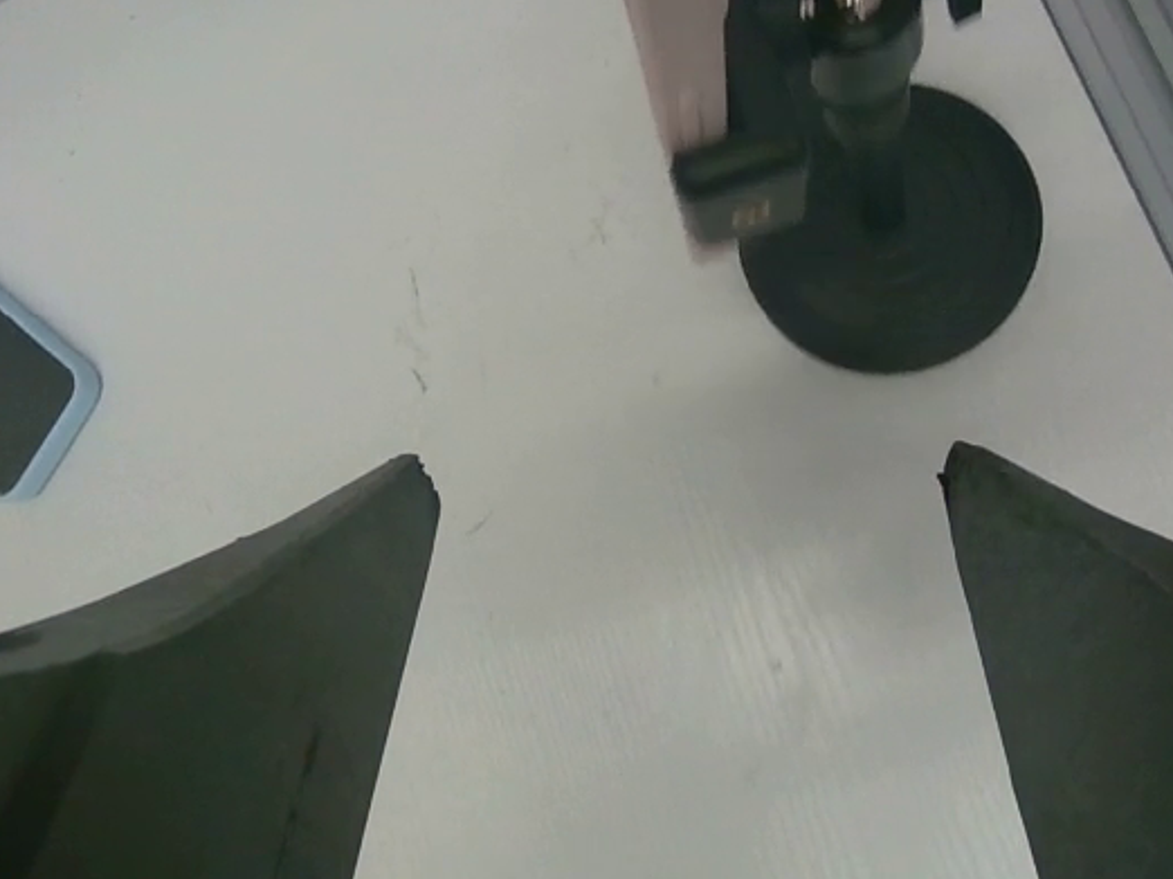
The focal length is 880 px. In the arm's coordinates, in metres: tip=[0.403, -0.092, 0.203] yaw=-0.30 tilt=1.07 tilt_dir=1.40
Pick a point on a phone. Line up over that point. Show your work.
Phone: at (37, 390)
Where the gripper would land: (815, 492)
Gap right in the picture ≈ -0.363 m
Gap up in the picture ≈ 0.049 m
Picture right, in the arm's axes = (cos(yaw), sin(yaw)) = (cos(-0.30), sin(-0.30)) = (0.955, -0.296)
Picture up, in the arm's axes = (-sin(yaw), cos(yaw)) = (0.296, 0.955)
Move = gap right · picture right + gap up · picture up = -0.363 · (0.955, -0.296) + 0.049 · (0.296, 0.955) = (-0.332, 0.154) m
New position = tip + move = (0.403, -0.092) + (-0.332, 0.154) = (0.071, 0.062) m
Length of the move = √((-0.332)² + 0.154²) = 0.366 m
Lined up already (within 0.02 m)? 0.366 ≥ 0.02, so no
